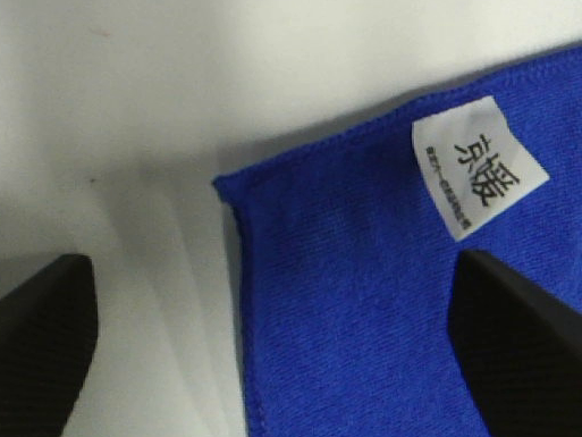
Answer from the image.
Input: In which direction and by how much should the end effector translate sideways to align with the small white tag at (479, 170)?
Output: Should be 5.5 centimeters to the right.
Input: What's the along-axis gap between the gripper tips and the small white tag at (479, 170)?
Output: Estimated 3.2 centimeters.
